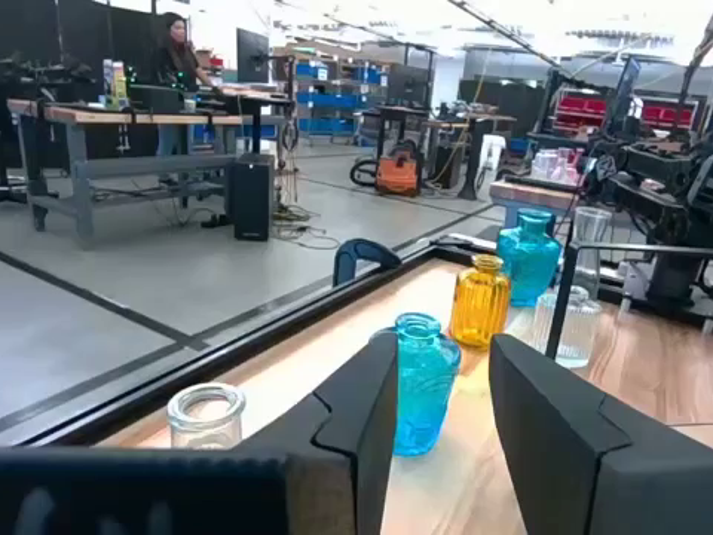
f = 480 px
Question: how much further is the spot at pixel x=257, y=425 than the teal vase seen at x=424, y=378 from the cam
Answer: 5cm.

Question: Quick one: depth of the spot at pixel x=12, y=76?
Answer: 333cm.

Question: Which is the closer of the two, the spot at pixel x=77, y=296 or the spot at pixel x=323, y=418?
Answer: The spot at pixel x=323, y=418.

